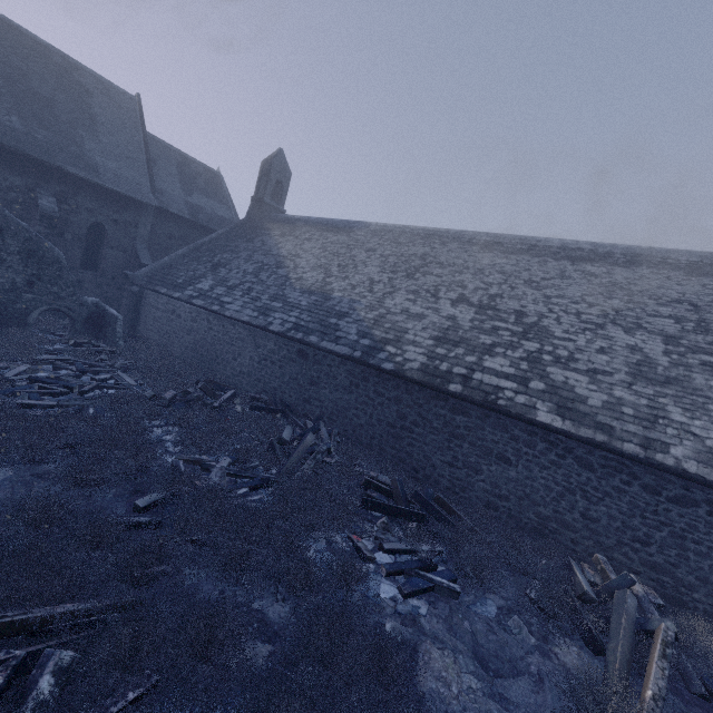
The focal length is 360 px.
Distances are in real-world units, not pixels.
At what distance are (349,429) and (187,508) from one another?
5.67m

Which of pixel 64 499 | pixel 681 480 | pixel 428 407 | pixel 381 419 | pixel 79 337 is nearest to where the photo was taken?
pixel 64 499

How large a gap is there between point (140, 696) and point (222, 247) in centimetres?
1982

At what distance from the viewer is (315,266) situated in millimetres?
15984

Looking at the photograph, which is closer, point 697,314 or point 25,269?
point 697,314

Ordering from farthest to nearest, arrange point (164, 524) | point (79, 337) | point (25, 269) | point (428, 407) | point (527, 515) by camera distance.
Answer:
point (79, 337)
point (25, 269)
point (428, 407)
point (527, 515)
point (164, 524)

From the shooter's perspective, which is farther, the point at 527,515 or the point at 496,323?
the point at 496,323

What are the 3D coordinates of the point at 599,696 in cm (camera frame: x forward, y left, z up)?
(443, -302, -423)

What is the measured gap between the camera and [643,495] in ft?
23.4

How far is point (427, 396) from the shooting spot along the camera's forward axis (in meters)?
9.73

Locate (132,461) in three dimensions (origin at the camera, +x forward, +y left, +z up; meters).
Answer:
(6.76, 4.26, -2.00)

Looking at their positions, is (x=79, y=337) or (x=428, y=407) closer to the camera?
(x=428, y=407)

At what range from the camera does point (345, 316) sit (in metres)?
12.6

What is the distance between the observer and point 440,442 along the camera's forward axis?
945 centimetres

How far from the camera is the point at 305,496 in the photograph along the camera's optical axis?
23.7 feet

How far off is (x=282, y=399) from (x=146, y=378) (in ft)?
15.3

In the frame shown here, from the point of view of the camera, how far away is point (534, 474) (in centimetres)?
821

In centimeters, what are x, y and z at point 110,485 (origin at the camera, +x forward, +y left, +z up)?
(637, 439, -230)

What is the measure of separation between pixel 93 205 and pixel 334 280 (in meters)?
13.4

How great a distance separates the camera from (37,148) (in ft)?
51.7

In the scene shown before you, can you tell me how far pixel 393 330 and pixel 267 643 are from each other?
8.74 meters

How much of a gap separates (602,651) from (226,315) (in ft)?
46.1

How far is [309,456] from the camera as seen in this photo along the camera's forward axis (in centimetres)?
899
